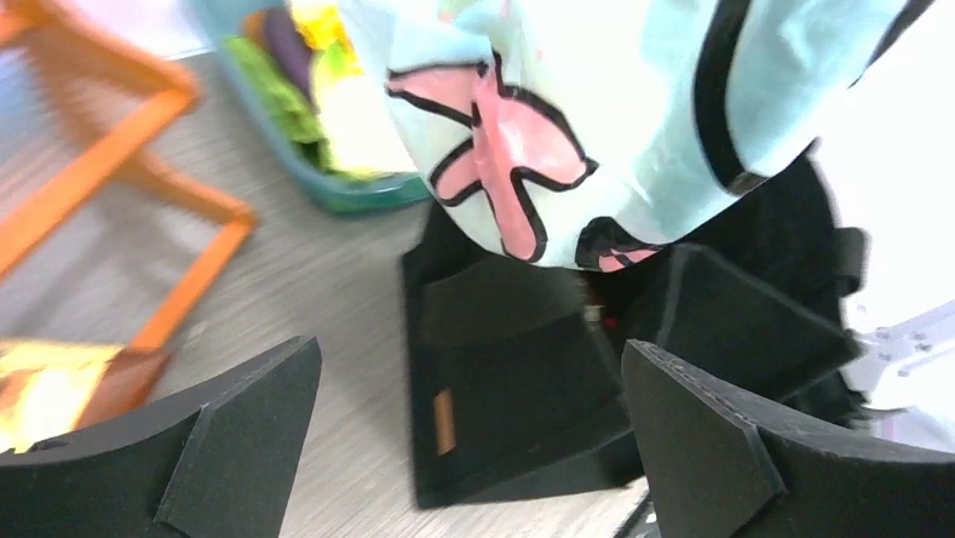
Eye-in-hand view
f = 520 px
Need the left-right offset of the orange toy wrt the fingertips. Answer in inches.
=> Left by 11.9 inches
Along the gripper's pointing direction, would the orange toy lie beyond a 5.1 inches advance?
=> Yes
